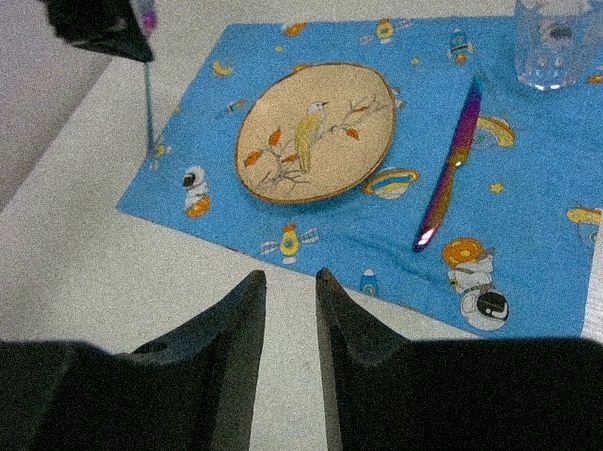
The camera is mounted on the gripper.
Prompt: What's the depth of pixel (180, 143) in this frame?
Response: Somewhere near 53.7 cm.

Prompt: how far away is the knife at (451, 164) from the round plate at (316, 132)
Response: ~15.9 cm

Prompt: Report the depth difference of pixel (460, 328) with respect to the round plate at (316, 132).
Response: Approximately -13.6 cm.

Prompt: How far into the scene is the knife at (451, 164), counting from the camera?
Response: Approximately 36.6 cm.

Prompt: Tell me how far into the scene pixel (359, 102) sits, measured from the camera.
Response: 43.5 cm.

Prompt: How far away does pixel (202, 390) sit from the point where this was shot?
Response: The depth is 6.1 cm.

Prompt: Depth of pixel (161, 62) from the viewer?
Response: Looks like 65.1 cm.

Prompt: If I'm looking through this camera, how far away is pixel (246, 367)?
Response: Its depth is about 10.1 cm.

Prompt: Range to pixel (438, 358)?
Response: Maybe 3.2 cm.

